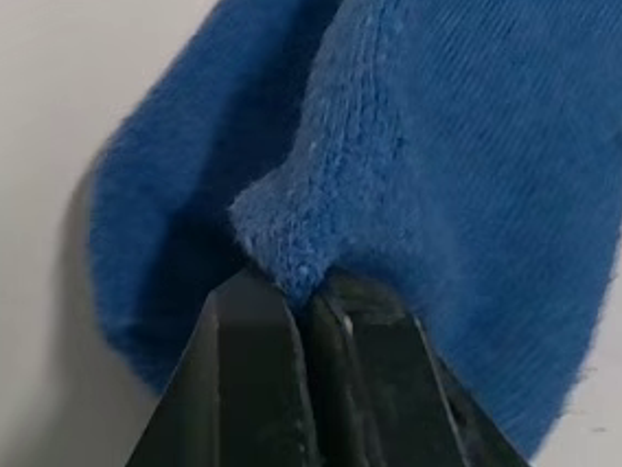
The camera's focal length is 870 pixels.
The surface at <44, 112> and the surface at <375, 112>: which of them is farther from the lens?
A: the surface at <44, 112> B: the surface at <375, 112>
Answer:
A
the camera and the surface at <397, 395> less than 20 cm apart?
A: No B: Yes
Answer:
B
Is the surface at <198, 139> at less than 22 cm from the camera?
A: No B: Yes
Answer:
B
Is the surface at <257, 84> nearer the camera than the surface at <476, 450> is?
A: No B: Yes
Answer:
A
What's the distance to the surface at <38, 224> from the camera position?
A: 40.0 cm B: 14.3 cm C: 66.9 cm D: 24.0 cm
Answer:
B
